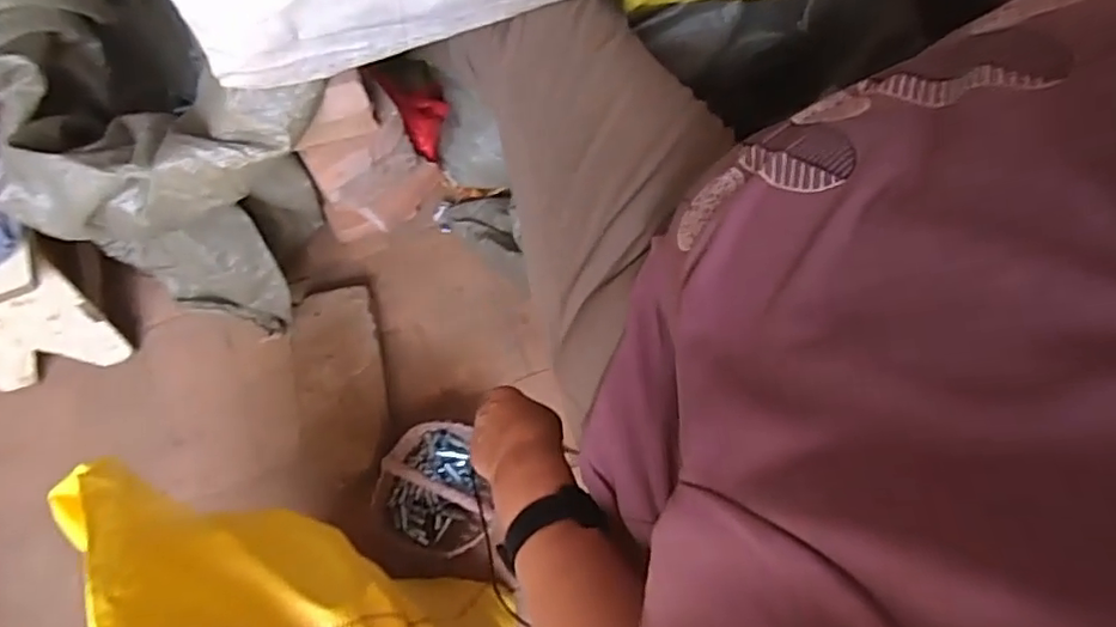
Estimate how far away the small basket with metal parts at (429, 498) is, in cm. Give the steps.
Edges: (448, 420), (448, 559)
Real size ≈ 16.0 cm
Apparent size = 559 - 420 = 139 px
Focal length ≈ 690 px
Depth = focal length · real size / apparent size = 690 · 16.0 / 139 = 79.4 cm
